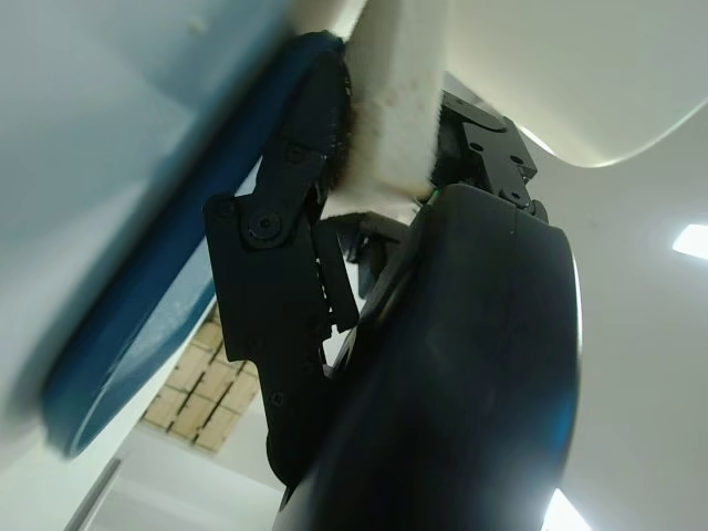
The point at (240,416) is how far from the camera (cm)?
306.5 centimeters
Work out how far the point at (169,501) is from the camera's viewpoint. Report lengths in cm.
303.2 centimeters
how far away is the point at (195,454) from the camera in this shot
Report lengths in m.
3.064 meters
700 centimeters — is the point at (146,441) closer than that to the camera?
yes
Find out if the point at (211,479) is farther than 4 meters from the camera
no
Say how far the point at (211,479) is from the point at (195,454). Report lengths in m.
0.285 meters
